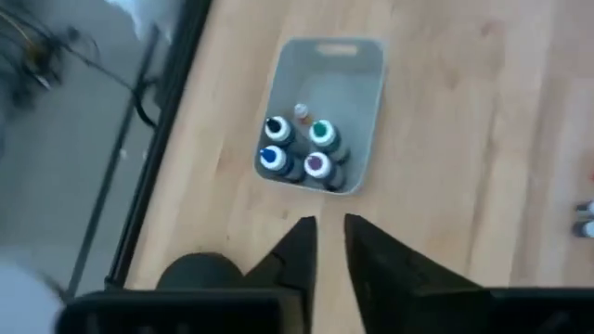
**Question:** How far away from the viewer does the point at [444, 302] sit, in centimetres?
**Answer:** Approximately 4.6 centimetres.

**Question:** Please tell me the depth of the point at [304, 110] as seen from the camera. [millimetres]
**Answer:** 427 millimetres from the camera.

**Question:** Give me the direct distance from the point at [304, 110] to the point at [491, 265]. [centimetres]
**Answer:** Just about 30.2 centimetres.

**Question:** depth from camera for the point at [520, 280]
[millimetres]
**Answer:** Approximately 336 millimetres.

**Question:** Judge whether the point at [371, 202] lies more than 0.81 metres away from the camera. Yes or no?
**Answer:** no

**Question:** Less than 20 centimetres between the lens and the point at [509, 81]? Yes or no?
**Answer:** no

